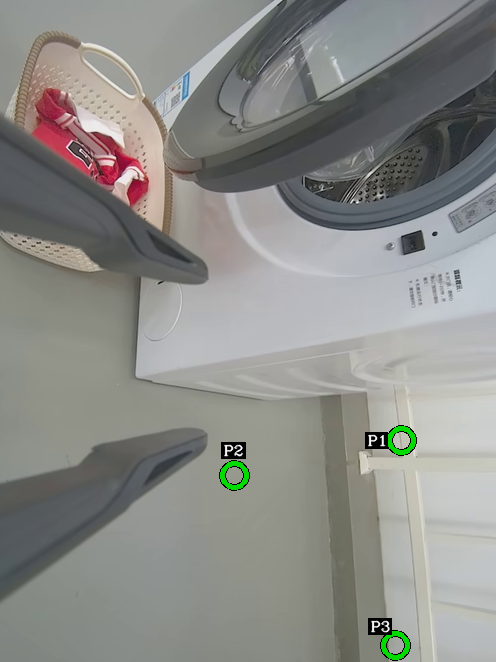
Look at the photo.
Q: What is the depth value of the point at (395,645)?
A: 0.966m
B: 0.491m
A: A: 0.966m
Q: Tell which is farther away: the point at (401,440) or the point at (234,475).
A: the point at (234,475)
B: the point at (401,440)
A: B: the point at (401,440)
